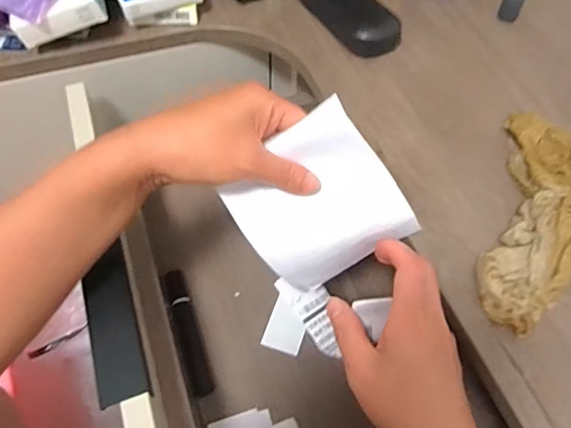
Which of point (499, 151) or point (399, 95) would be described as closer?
point (499, 151)

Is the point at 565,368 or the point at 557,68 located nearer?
the point at 565,368

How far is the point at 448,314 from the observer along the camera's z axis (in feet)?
1.11

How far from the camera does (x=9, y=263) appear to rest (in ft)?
0.96

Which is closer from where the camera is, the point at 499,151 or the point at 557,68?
the point at 499,151

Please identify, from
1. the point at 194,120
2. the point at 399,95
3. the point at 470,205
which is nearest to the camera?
the point at 194,120

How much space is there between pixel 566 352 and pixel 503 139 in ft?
0.62

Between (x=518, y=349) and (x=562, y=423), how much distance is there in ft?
0.16

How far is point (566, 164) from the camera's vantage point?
381mm

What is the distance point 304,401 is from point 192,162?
0.896 ft

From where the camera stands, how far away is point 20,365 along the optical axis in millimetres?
706

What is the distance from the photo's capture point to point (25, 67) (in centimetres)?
48.0

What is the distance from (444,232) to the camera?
368 millimetres

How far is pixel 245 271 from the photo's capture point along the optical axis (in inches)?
20.93

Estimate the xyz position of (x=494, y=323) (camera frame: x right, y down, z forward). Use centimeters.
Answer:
(14.6, 7.6, 32.8)

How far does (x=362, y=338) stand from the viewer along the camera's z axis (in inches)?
12.66

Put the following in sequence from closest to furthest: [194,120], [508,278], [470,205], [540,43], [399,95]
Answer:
[194,120] < [508,278] < [470,205] < [399,95] < [540,43]

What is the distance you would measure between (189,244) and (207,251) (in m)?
0.02

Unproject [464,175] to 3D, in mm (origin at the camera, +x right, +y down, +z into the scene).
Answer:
(152, -33, 399)

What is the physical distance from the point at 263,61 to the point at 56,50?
0.23 m

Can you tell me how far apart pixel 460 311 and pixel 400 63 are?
0.27 metres

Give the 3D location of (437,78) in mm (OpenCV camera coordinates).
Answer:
(151, -135, 465)

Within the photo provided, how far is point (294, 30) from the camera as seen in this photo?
514 millimetres
